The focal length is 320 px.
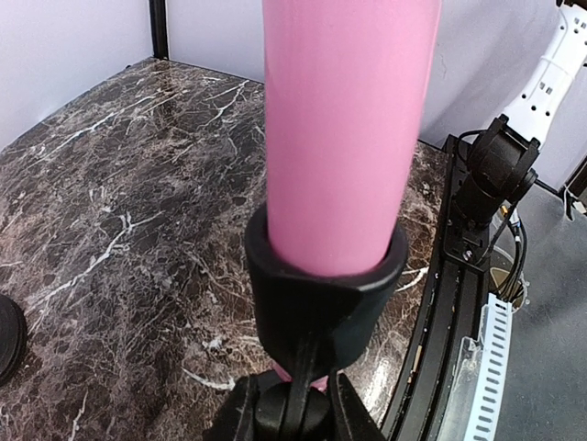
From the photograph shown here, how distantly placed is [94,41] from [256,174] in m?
0.509

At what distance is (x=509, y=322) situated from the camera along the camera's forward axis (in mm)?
299

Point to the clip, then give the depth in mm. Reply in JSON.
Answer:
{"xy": [289, 413], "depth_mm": 67}

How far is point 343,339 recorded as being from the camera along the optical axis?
0.075 meters

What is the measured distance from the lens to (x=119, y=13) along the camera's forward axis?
535 mm

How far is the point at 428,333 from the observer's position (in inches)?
11.43

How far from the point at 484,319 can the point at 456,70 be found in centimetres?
42.2

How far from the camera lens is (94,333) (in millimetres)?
254

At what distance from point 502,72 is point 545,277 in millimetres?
352

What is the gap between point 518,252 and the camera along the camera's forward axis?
35.4 centimetres

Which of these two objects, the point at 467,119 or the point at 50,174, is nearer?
the point at 50,174

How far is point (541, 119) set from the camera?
0.842 feet

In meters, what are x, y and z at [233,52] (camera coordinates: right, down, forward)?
(-0.118, -0.383, 0.639)

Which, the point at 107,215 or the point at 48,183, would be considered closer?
the point at 107,215

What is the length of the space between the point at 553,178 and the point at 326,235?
26.98 inches

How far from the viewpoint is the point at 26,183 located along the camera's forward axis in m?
0.361

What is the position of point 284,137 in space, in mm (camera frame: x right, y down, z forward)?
(0, -15, 53)

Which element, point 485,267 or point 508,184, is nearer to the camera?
point 508,184
